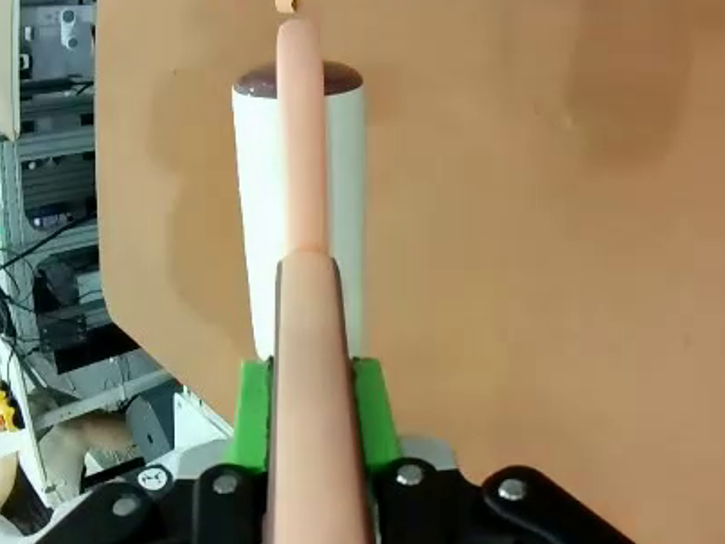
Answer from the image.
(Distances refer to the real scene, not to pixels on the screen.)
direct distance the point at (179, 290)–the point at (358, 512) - 590 millimetres
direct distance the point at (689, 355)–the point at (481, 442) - 160 millimetres
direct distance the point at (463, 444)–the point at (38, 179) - 1517 millimetres
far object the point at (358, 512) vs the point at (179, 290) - the point at (179, 290)
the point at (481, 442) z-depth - 421 millimetres
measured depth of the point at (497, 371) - 400 millimetres
